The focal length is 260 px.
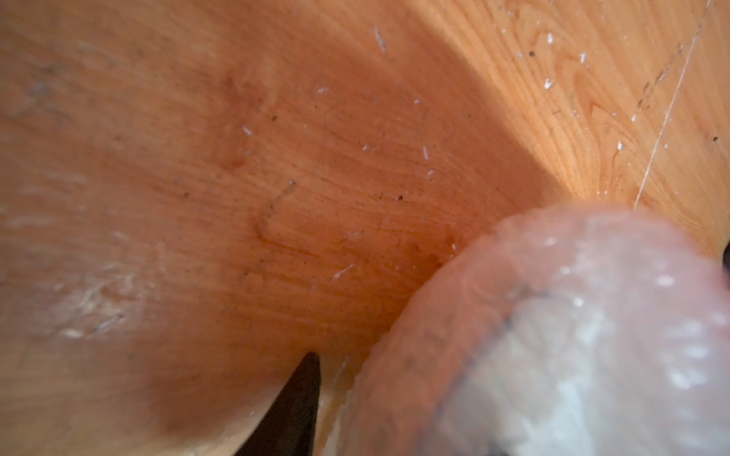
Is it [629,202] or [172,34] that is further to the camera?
[629,202]

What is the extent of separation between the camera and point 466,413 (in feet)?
0.372

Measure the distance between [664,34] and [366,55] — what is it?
201mm

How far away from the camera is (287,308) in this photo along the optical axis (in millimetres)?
87

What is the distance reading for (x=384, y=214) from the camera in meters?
0.097

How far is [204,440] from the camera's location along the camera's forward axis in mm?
84

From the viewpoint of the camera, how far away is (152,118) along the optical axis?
6.5 cm

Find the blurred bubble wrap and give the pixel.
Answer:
(572, 335)

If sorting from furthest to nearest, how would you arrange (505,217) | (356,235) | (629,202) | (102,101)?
(629,202) > (505,217) > (356,235) > (102,101)

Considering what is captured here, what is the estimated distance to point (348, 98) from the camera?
0.084 m

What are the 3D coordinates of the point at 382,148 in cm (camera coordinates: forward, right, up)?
(9.2, 0.6, 2.5)

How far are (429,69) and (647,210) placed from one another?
0.676ft

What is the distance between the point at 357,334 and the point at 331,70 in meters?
0.089

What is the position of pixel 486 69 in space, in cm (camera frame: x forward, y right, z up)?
(10.5, 4.9, 5.9)

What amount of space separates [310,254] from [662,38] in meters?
0.239

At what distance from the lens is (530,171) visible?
0.127 meters

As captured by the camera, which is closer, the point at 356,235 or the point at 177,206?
the point at 177,206

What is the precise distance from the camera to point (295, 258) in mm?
86
